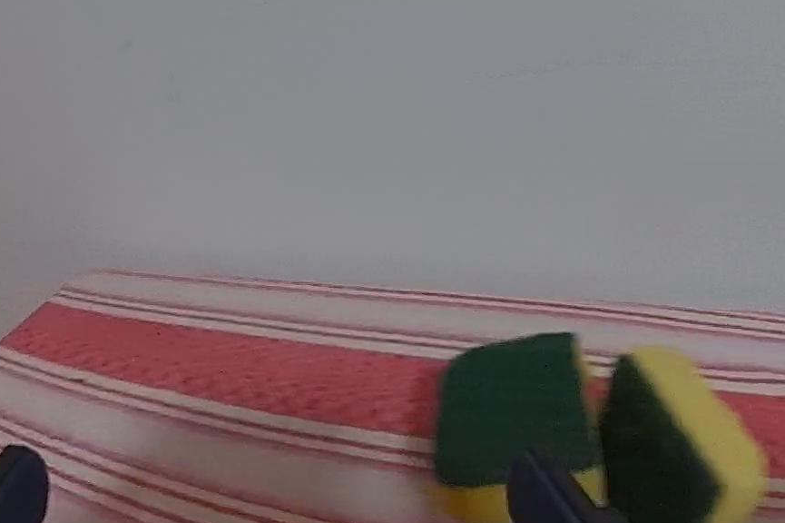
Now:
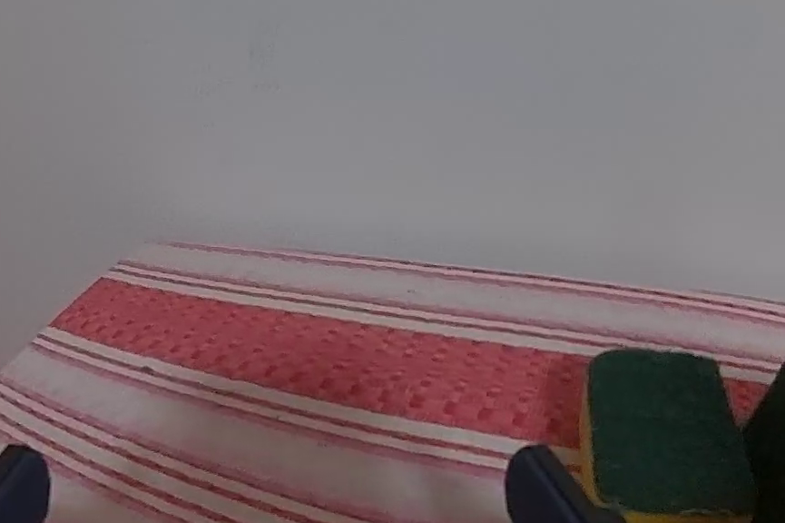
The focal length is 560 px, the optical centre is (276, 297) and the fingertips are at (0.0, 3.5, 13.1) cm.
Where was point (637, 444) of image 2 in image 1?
[487, 437]
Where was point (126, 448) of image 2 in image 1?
[84, 456]
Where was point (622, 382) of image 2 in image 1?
[479, 382]
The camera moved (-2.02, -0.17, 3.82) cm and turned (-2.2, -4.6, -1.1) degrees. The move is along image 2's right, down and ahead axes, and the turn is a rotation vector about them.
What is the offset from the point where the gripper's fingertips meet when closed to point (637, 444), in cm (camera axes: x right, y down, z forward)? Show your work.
In image 1: (487, 437)
Lens distortion: too large to triangulate
Depth ≈ 13.4 cm
Right of the camera ≈ 10.5 cm
Down from the camera ≈ 4.3 cm
From the fingertips = (right, down, depth) - fingertips = (10.5, 4.3, 13.4) - (0.0, 3.5, 13.1) = (10.5, 0.8, 0.3) cm
Between the fingers? no
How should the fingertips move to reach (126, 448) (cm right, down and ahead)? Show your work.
In image 1: (84, 456)
Lens distortion: too large to triangulate
Depth ≈ 22.6 cm
Right of the camera ≈ -6.4 cm
Down from the camera ≈ 6.4 cm
From the fingertips = (right, down, depth) - fingertips = (-6.4, 6.4, 22.6) - (0.0, 3.5, 13.1) = (-6.4, 2.9, 9.5) cm
Between the fingers? no
